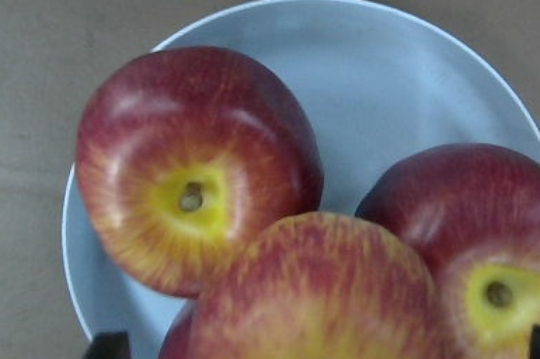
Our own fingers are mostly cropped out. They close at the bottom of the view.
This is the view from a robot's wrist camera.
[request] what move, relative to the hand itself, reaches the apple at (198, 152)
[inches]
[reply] 1.3 inches to the left, 1.7 inches up and 1.0 inches forward in the gripper frame.
